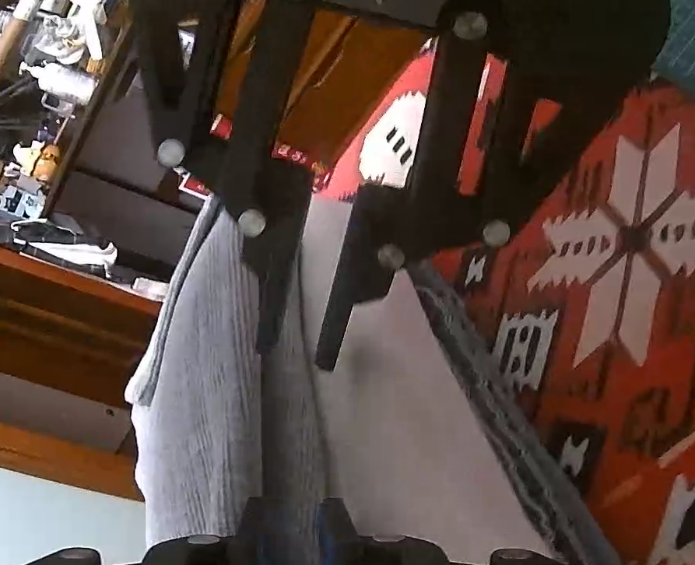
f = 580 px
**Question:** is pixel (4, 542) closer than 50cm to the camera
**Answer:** No.

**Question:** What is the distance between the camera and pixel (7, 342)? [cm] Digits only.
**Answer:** 200.2

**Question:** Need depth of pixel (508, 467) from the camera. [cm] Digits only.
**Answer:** 17.2

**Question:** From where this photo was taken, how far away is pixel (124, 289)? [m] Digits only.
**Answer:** 1.485

